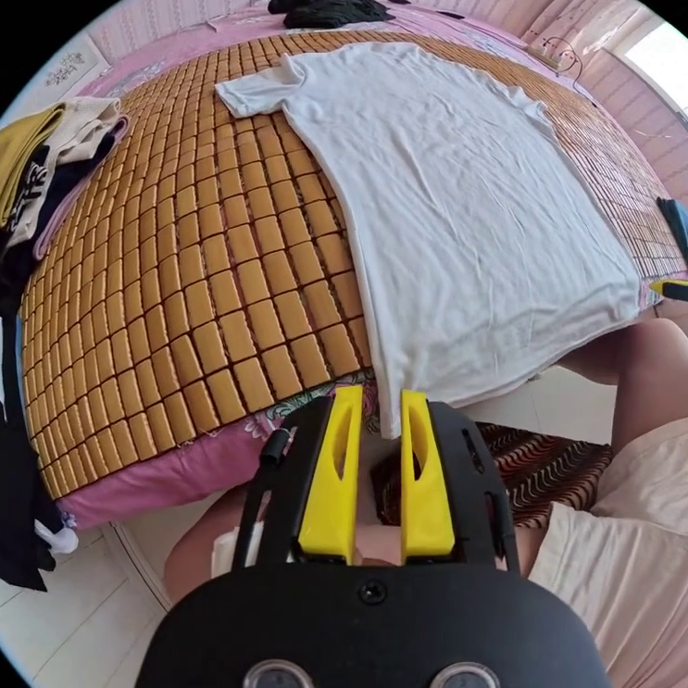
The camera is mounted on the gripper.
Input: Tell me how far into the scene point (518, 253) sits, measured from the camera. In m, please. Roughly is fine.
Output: 0.23
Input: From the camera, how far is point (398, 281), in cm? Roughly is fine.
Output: 21
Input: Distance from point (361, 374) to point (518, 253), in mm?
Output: 207
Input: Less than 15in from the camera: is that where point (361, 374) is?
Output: yep
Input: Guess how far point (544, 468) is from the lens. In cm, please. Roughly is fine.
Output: 28
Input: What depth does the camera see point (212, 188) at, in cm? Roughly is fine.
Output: 23
